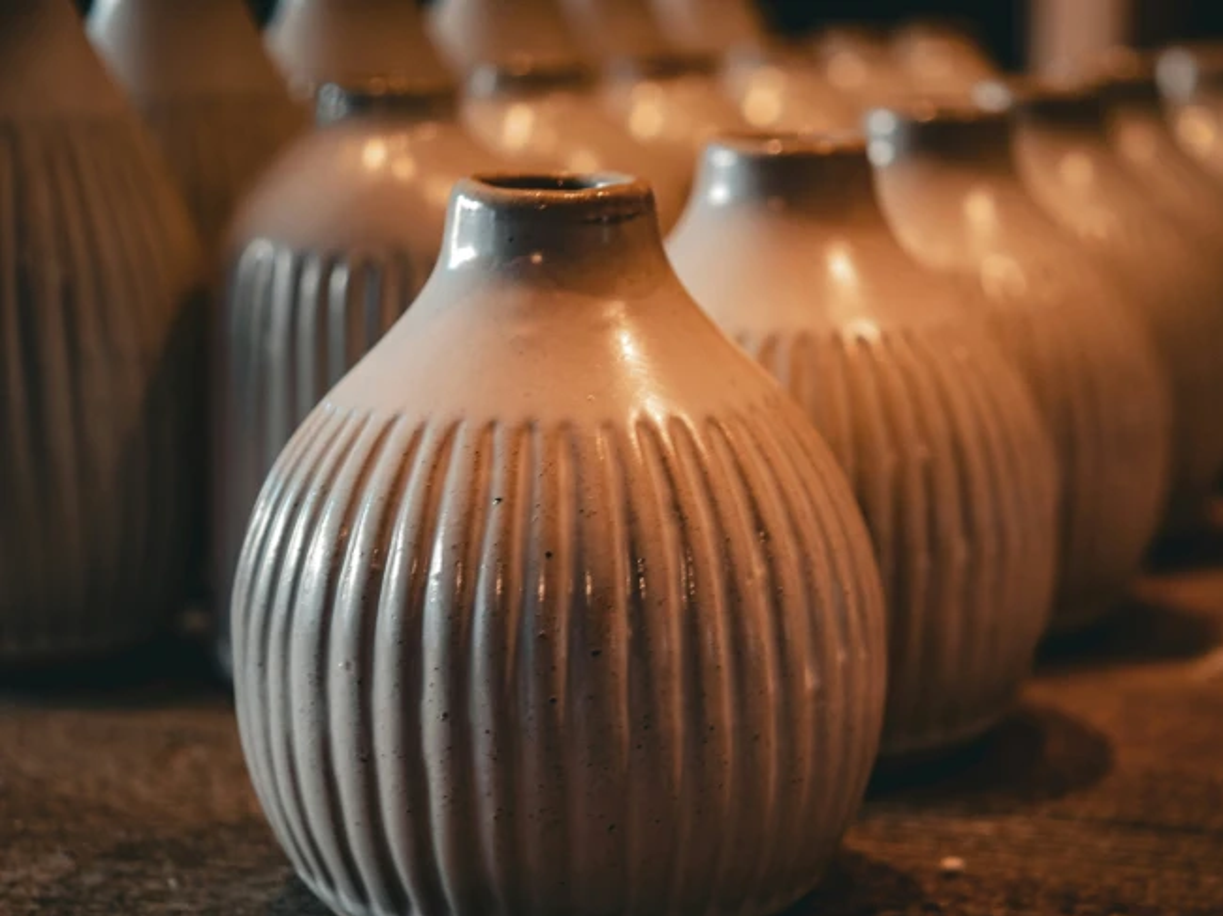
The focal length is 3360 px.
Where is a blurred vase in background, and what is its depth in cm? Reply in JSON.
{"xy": [890, 416], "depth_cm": 61.4}
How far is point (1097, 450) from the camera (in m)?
0.700
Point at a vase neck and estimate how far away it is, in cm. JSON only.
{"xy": [554, 232], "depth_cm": 54.0}
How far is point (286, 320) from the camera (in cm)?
64.4
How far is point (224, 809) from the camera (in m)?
0.616
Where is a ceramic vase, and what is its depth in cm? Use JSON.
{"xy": [557, 606], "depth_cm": 51.6}
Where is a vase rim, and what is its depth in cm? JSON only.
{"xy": [559, 194], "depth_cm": 54.0}
